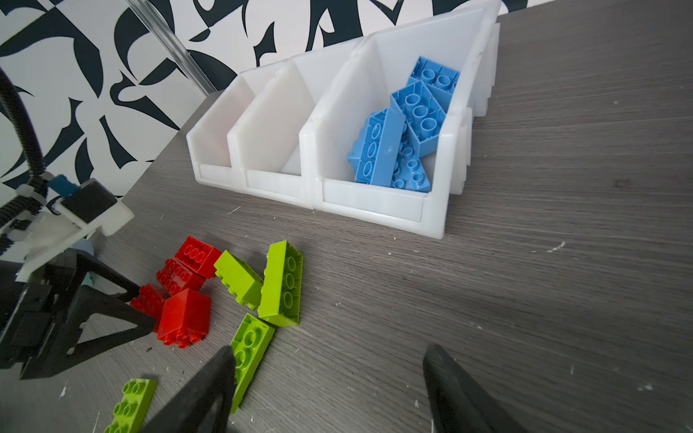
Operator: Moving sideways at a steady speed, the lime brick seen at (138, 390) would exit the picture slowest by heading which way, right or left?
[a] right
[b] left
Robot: a
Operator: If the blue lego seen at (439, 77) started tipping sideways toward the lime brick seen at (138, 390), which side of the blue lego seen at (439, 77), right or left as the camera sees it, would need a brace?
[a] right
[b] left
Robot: b
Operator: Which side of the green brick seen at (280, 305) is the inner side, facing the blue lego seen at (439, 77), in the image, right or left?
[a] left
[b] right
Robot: b
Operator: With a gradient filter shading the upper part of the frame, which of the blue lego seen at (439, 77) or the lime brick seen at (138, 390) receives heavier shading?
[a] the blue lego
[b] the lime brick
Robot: a
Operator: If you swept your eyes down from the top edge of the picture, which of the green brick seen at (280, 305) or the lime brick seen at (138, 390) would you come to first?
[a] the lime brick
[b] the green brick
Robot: b
